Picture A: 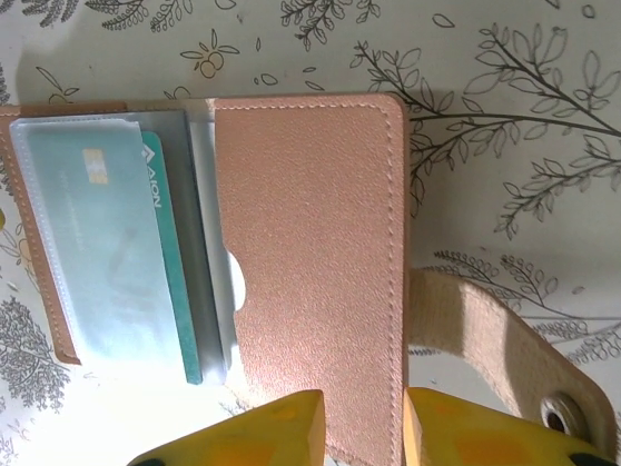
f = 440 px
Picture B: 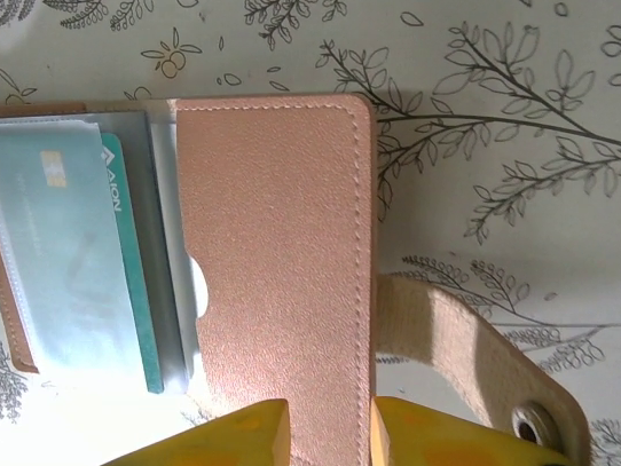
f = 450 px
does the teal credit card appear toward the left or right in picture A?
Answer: left
